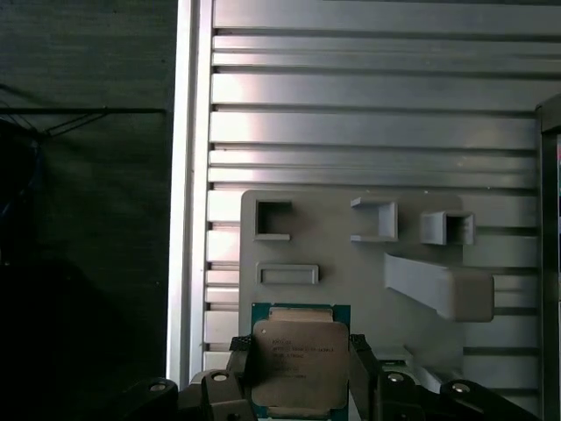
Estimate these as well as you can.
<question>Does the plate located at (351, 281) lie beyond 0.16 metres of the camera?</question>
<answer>yes</answer>
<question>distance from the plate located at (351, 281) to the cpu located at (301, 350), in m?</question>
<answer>0.195 metres</answer>
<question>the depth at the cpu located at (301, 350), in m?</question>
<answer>0.152 metres</answer>
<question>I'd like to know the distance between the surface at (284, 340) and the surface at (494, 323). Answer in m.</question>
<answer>0.288 metres</answer>
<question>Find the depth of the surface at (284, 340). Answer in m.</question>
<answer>0.152 metres</answer>
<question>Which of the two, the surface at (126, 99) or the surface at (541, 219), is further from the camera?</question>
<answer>the surface at (126, 99)</answer>
